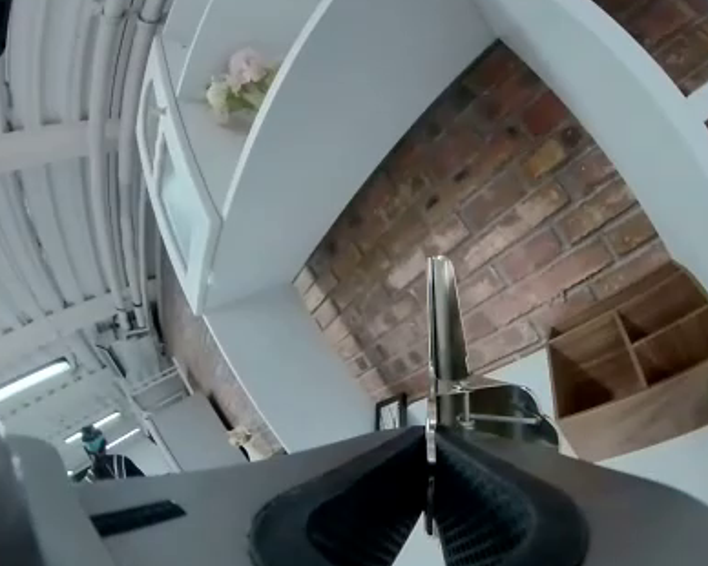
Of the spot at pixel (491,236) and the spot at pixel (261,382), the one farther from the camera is the spot at pixel (261,382).
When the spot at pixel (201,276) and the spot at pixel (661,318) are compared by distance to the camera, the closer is the spot at pixel (661,318).
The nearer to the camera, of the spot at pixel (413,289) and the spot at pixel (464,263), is the spot at pixel (464,263).
